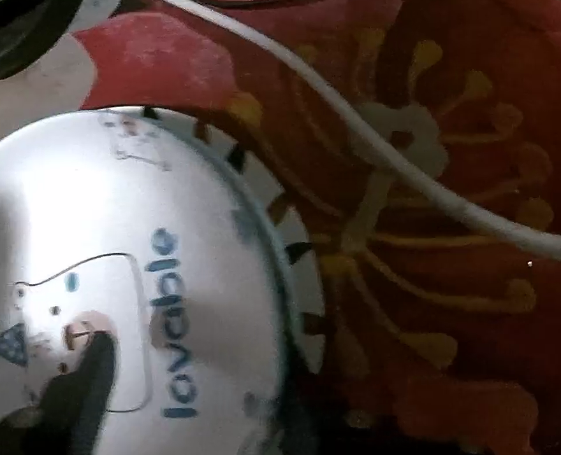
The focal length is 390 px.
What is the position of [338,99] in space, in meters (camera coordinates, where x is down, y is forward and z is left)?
(-0.054, 0.159, -0.026)

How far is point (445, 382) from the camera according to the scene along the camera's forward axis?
15.3 centimetres

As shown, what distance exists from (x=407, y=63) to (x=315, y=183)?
0.084m

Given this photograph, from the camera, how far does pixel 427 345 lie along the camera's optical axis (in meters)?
0.157

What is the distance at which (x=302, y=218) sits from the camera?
0.175 meters

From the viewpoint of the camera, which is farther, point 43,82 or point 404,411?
point 43,82

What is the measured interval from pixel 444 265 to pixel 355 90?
0.301 feet

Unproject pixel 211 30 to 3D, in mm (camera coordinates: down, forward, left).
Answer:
(-112, 200, 33)

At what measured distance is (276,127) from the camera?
18.4 cm

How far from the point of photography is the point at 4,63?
0.655ft

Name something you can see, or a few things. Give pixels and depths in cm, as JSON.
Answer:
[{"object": "plate", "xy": [129, 228], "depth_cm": 14.0}]

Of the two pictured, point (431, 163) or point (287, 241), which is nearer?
point (287, 241)

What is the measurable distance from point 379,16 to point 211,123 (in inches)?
4.43

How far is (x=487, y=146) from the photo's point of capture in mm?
173

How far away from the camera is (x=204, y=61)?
19.6cm

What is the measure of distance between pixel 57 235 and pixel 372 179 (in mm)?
142

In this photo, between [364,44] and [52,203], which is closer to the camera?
[52,203]

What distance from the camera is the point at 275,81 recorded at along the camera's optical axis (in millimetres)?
189
